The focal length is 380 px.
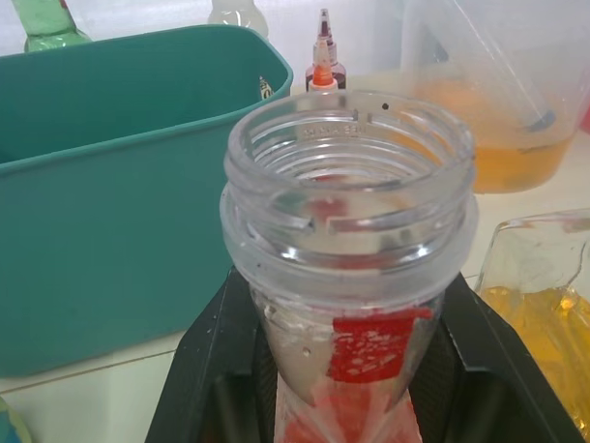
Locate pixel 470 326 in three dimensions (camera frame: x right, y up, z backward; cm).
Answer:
(2.9, -1.7, -6.3)

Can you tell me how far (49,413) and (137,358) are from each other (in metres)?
0.06

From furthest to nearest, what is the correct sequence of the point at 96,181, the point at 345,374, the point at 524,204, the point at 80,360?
the point at 524,204
the point at 80,360
the point at 96,181
the point at 345,374

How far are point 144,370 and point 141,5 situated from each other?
0.50m

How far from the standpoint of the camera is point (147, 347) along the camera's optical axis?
0.26m

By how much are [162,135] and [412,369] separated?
13.8 centimetres

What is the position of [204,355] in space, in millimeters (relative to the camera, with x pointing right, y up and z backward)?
(-14, -21, -60)

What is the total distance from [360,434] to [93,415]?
22.0 cm

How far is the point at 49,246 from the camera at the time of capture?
0.18 meters

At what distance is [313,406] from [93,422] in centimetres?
21.6

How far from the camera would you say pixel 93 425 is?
0.735 ft

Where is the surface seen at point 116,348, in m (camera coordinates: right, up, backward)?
(-0.111, -0.079, -0.238)

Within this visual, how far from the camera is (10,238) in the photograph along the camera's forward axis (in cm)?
16.9

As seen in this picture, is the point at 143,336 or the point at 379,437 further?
the point at 143,336

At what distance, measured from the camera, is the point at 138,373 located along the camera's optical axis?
24.8 centimetres

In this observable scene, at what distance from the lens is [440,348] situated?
0.06 metres

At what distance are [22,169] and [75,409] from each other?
159mm

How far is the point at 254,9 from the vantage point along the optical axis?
1.292 ft

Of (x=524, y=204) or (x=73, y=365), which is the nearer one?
(x=73, y=365)

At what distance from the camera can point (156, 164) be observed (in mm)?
172

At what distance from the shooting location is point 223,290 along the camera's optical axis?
71mm

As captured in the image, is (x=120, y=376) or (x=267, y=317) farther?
(x=120, y=376)

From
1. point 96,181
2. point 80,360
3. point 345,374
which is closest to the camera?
point 345,374
